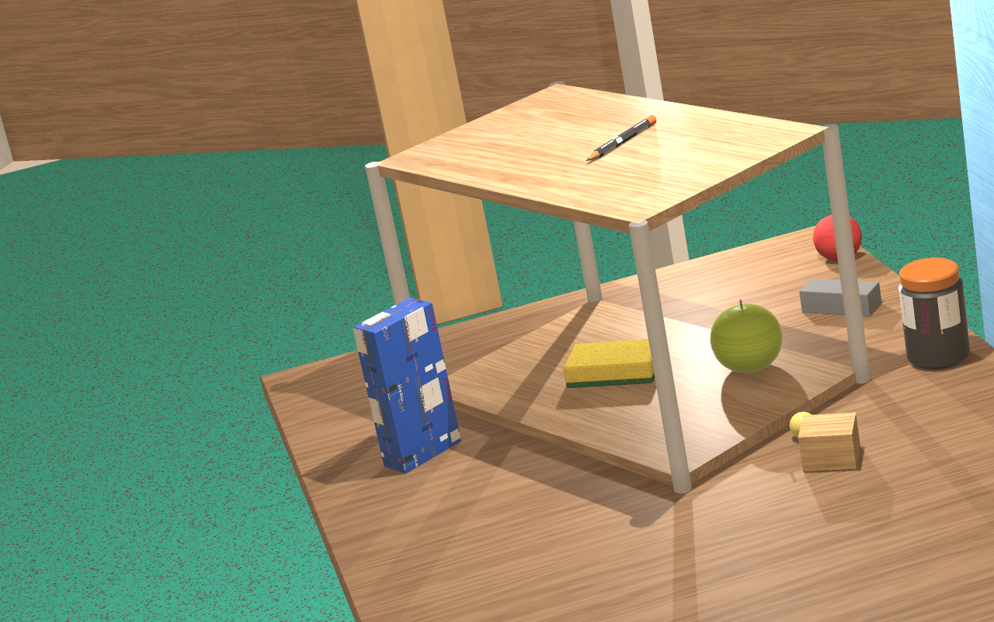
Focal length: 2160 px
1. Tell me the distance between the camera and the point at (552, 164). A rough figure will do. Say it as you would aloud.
Two hundred thirty-seven centimetres.
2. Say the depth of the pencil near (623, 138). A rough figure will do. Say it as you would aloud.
Two hundred thirty-nine centimetres.
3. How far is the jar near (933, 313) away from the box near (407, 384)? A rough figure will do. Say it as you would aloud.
Fifty-nine centimetres.
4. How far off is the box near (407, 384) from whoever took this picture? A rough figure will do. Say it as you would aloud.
Two hundred forty centimetres.
